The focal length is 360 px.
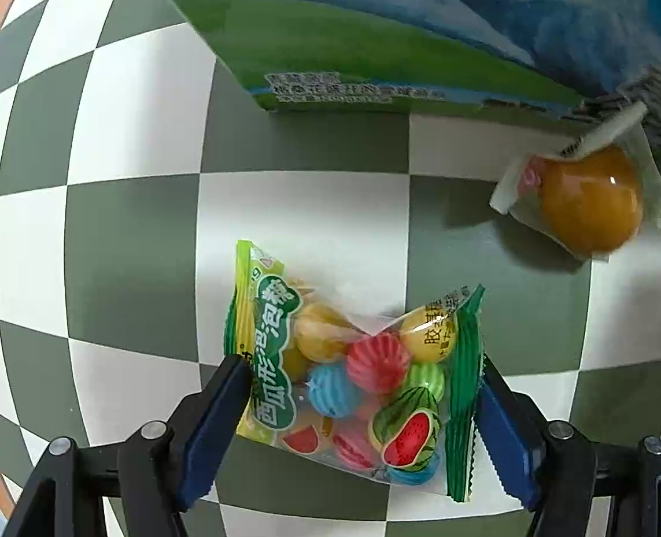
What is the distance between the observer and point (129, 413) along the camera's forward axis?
0.461ft

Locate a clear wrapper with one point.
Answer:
[589,199]

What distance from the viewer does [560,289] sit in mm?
122

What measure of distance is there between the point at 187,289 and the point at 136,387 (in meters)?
0.06

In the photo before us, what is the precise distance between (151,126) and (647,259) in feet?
0.76

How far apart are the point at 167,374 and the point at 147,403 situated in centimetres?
2.1

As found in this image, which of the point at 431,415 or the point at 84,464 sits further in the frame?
the point at 431,415

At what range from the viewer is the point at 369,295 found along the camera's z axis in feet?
0.42

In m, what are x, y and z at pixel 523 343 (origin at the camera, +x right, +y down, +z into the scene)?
(0.076, 0.030, 0.124)

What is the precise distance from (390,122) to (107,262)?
0.13m

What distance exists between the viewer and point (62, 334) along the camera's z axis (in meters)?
0.14

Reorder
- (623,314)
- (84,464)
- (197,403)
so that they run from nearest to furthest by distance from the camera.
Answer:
(84,464) < (197,403) < (623,314)

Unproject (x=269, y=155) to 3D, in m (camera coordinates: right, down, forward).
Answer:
(-0.023, -0.042, 0.127)

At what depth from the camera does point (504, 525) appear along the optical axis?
0.13 metres

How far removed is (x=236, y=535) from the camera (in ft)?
0.45

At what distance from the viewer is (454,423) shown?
9.5 cm

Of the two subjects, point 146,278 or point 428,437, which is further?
point 146,278

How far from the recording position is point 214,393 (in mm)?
92
